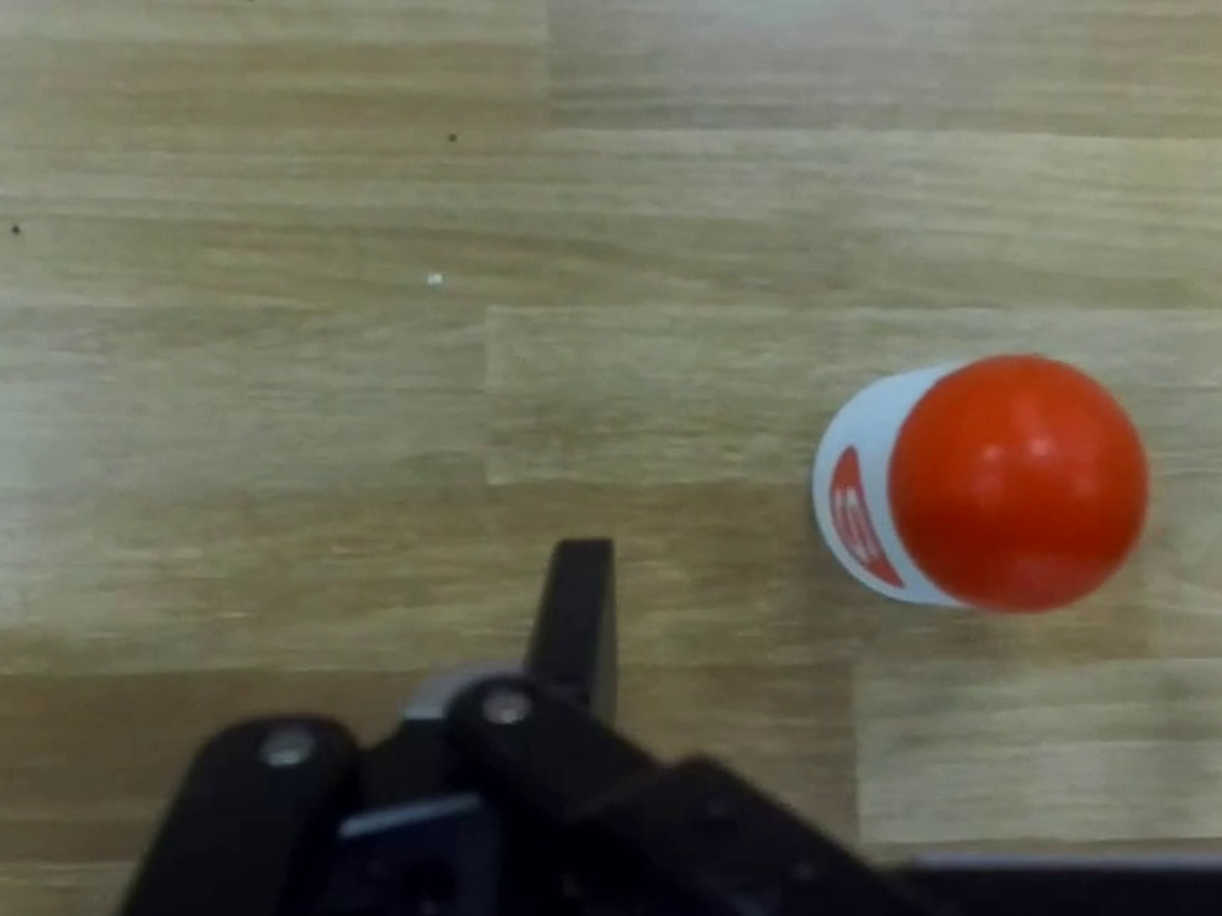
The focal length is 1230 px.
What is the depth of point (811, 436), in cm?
18.7
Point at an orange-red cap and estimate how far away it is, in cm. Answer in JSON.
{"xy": [1019, 469], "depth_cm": 12.6}
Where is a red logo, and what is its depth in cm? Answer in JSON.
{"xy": [848, 494], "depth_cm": 16.1}
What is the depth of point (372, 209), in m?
0.184
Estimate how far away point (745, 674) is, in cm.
18.5
